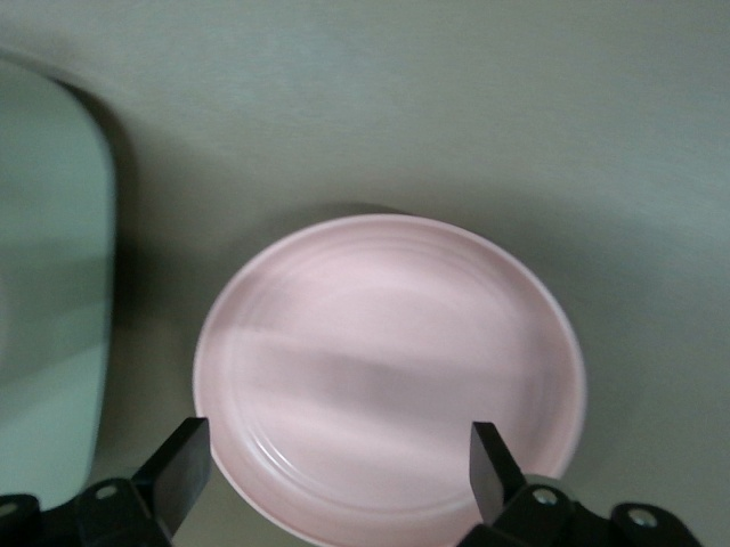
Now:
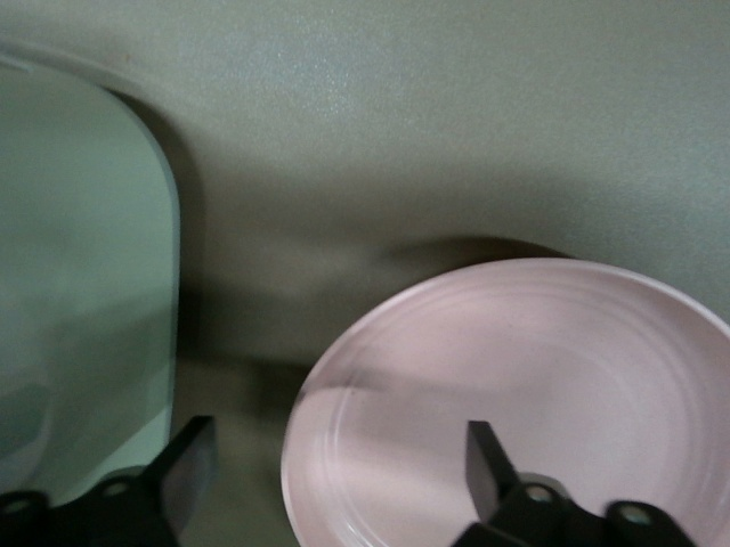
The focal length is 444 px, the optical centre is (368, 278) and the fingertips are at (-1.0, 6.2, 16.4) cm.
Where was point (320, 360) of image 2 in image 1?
[218, 298]
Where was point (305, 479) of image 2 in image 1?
[217, 402]
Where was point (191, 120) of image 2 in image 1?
[124, 106]
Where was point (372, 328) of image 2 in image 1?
[265, 272]
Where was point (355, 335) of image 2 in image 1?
[249, 277]
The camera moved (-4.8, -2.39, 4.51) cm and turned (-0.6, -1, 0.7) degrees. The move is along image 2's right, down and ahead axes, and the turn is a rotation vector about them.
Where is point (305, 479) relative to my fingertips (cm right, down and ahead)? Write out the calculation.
Same point in image 1: (217, 402)
Lens distortion: small
Without the rotation = (217, 402) rotated by (0.6, 1, -0.7) degrees = (227, 398)
Disparity in y = 398 - 479 = -81 px
Pixels from centre = 398 - 278 = 120 px
Depth = (focal length × move down - pixels from centre × move ahead) / disparity = (444 × (-2.39) - 120 × 4.51) / (-81) = (-1061.16 - 541.2) / (-81) = -1602.36 / (-81) = 19.8 cm
Right of the camera = (x - centre x) × depth / focal length = (305 - 368) × 19.8 / 444 = -2.8 cm
Down from the camera = (y - centre y) × depth / focal length = (479 - 278) × 19.8 / 444 = 9.0 cm
Offset = (right, down, depth) - fingertips = (-2.8, 9.0, 19.8) - (-1.0, 6.2, 16.4) = (-1.8, 2.8, 3.4) cm
Between the fingers? no
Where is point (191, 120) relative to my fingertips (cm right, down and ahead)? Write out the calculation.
Same point in image 1: (124, 106)
Lens distortion: small
Without the rotation = (124, 106) rotated by (0.6, 1, -0.7) degrees = (131, 105)
Disparity in x = 131 - 191 = -60 px
Pixels from centre = 131 - 368 = -237 px
Depth = (focal length × move right - pixels from centre × move ahead) / disparity = (444 × (-4.8) - (-237) × 4.51) / (-60) = (-2131.2 - (-1068.87)) / (-60) = -1062.33 / (-60) = 17.7 cm
Right of the camera = (x - centre x) × depth / focal length = (191 - 368) × 17.7 / 444 = -7.1 cm
Down from the camera = (y - centre y) × depth / focal length = (120 - 278) × 17.7 / 444 = -6.3 cm
Offset = (right, down, depth) - fingertips = (-7.1, -6.3, 17.7) - (-1.0, 6.2, 16.4) = (-6.1, -12.5, 1.3) cm
Between the fingers? no
